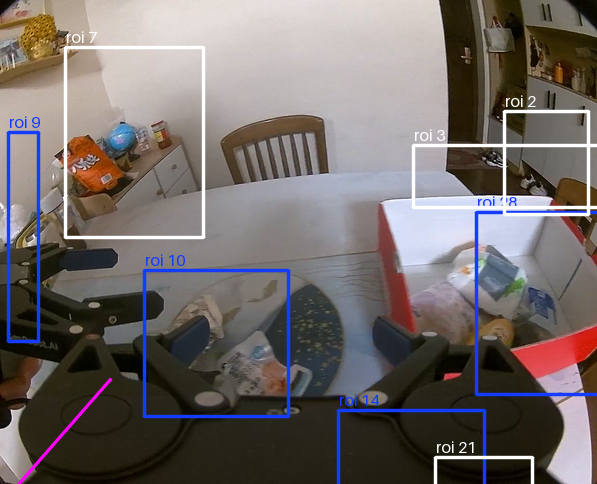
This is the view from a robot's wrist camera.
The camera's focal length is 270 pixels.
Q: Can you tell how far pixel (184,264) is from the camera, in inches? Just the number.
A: 18.8
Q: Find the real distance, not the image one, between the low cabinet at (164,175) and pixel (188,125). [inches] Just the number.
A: 12.0
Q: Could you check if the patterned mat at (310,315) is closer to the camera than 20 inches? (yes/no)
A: yes
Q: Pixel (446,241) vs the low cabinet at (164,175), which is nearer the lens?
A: pixel (446,241)
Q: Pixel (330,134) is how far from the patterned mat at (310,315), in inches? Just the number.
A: 41.4
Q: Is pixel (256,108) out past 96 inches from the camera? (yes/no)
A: no
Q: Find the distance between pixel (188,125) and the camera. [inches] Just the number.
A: 46.1
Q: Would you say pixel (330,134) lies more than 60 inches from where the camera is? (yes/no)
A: no
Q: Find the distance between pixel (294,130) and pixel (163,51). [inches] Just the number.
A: 29.3
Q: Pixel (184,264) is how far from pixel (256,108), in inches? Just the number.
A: 36.6
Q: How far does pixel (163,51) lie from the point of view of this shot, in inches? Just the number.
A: 36.2
